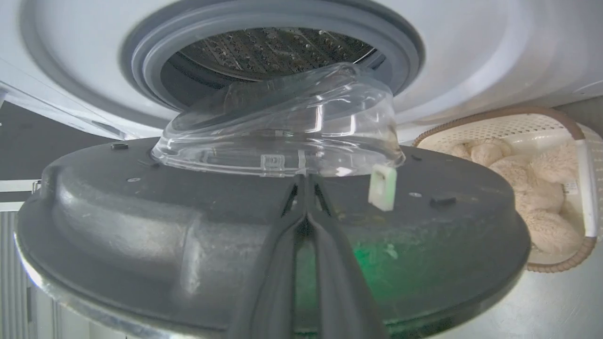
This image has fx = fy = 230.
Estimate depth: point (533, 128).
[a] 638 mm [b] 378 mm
[b]
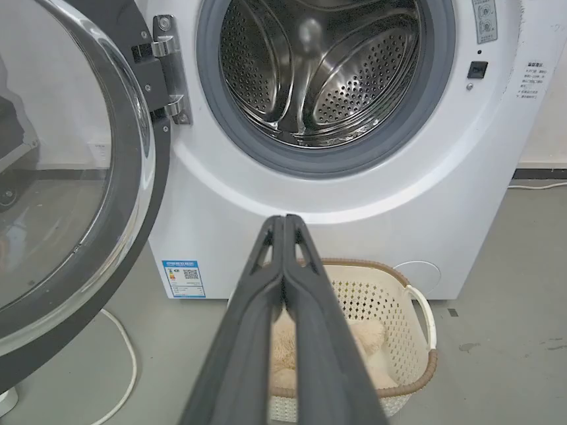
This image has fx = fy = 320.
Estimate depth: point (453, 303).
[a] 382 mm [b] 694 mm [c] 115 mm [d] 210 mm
[b]
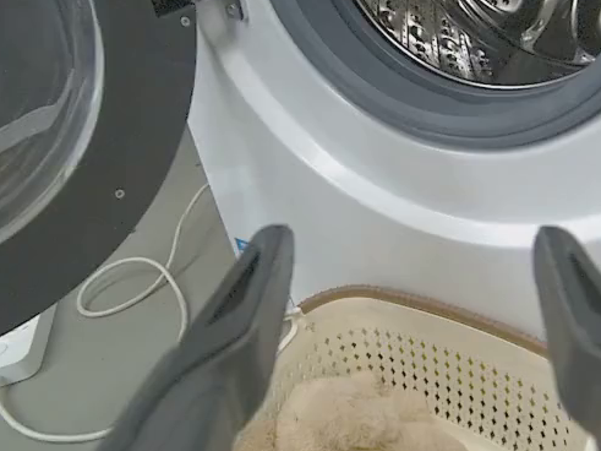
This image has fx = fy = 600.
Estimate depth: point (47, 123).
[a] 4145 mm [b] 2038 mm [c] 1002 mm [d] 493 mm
[d]
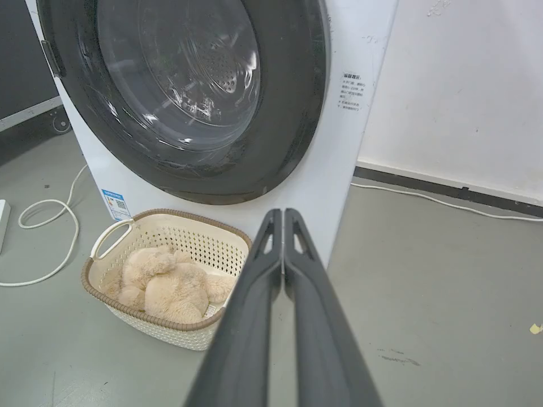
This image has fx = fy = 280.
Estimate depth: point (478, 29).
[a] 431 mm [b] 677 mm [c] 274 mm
[b]
